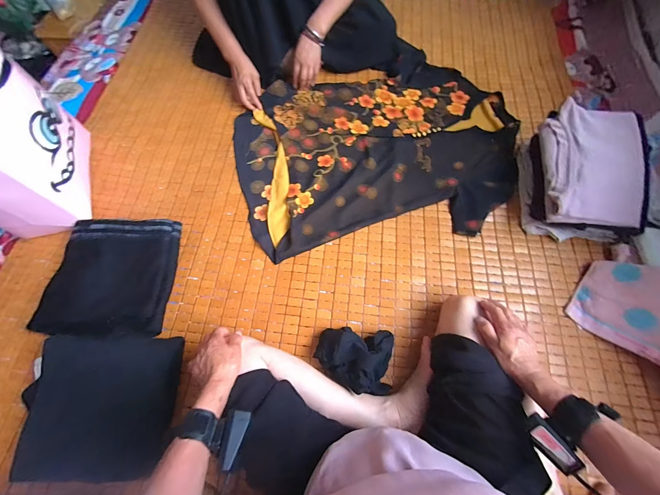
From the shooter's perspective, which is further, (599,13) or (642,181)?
(599,13)

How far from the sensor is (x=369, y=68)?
3.132 feet

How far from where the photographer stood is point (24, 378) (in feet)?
1.99

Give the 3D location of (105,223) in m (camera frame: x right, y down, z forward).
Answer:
(-0.536, -0.057, 0.664)

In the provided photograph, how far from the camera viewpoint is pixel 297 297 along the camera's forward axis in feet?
2.11

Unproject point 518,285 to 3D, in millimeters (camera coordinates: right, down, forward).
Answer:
(436, 88, 644)

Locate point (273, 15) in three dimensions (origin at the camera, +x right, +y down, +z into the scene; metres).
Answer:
(-0.155, -0.635, 0.762)

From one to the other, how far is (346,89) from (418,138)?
295mm

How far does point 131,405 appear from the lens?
0.55 meters

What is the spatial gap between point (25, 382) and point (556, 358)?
44.91 inches

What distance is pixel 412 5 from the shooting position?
1049mm

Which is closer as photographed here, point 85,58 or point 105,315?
point 105,315

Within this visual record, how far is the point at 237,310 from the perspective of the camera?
25.00 inches

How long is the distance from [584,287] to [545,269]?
78mm

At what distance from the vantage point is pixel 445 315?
56.4 cm

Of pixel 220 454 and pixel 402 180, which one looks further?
pixel 402 180

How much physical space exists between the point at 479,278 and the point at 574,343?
8.73 inches

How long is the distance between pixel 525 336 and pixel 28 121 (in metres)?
1.00

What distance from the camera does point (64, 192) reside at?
63.8cm

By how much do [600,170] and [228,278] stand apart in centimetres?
86.4

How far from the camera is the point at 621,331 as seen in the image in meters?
0.57

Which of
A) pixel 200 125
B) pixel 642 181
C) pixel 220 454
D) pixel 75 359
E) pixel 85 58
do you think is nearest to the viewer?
pixel 220 454

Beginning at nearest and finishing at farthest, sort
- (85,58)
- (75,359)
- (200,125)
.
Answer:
(75,359), (200,125), (85,58)
